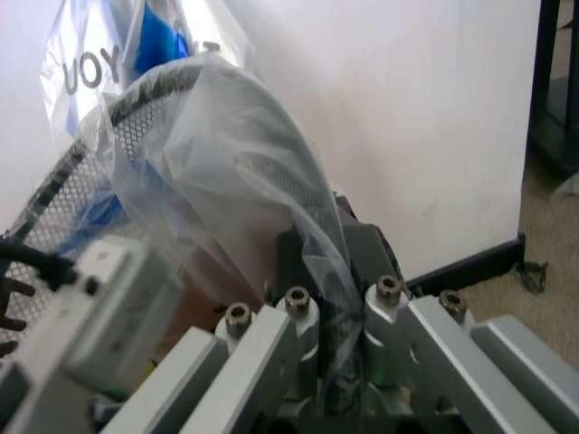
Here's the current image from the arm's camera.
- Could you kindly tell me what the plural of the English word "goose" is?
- The plural of "goose" is "geese".
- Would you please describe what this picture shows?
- A robot gripper reaches towards a mesh bin lined with clear plastic, with a plastic bag printed with the letters "YOU" behind it and a plain wall in the background.
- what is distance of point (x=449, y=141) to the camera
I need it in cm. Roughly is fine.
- Around 48 cm.
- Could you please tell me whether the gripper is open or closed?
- Partly open
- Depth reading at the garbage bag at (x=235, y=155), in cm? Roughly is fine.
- Somewhere near 12 cm.
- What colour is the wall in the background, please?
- White
